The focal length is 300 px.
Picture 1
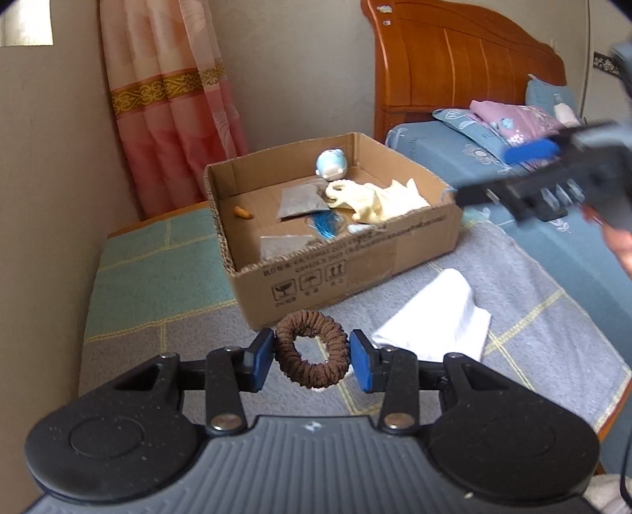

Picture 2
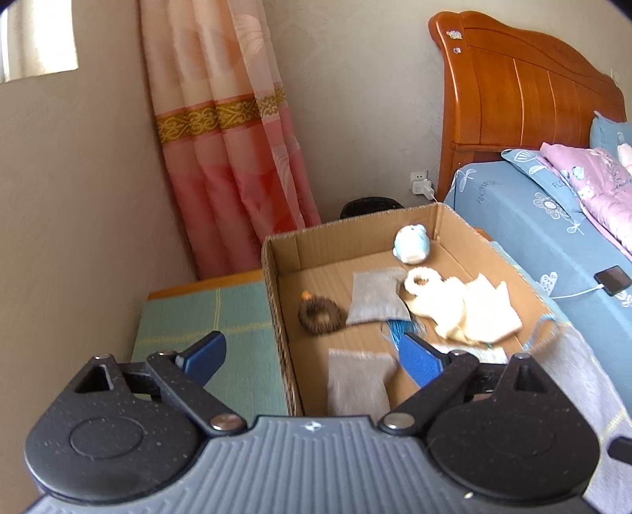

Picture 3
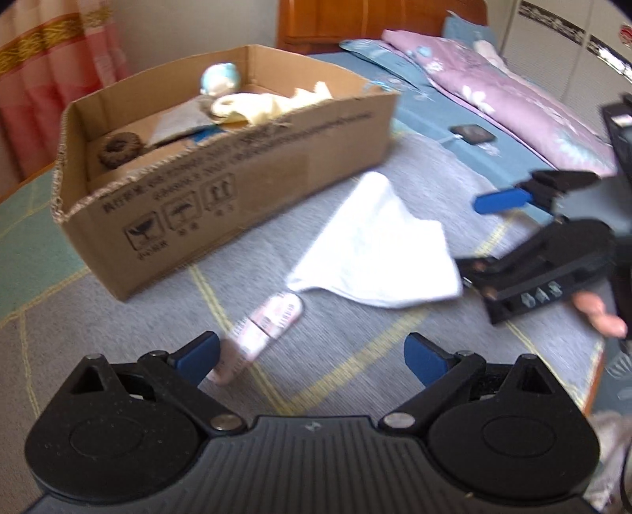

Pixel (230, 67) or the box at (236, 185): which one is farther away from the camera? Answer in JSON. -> {"estimate": "pixel (230, 67)"}
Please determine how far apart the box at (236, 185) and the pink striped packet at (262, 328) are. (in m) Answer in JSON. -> {"estimate_m": 0.086}
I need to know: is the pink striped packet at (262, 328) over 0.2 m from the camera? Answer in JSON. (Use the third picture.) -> {"estimate": false}
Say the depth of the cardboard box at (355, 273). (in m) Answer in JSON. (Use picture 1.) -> {"estimate_m": 0.277}
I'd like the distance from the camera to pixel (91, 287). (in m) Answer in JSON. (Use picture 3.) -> {"estimate_m": 0.165}
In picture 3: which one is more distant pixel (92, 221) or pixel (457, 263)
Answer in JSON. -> {"estimate": "pixel (457, 263)"}
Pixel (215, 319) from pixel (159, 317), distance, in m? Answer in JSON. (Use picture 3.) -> {"estimate_m": 0.036}
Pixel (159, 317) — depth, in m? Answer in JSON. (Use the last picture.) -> {"estimate_m": 0.160}
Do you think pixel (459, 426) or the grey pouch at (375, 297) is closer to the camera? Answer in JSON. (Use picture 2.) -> {"estimate": "pixel (459, 426)"}
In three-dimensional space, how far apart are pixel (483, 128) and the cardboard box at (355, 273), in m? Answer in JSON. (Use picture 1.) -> {"estimate_m": 1.012}
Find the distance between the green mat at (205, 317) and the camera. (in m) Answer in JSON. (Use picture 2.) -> {"estimate_m": 0.363}
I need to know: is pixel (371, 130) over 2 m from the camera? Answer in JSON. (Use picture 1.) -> {"estimate": false}
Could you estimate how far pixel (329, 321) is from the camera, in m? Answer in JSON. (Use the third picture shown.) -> {"estimate_m": 0.170}
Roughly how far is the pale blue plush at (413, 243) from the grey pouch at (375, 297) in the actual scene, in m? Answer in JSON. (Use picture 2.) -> {"estimate_m": 0.095}
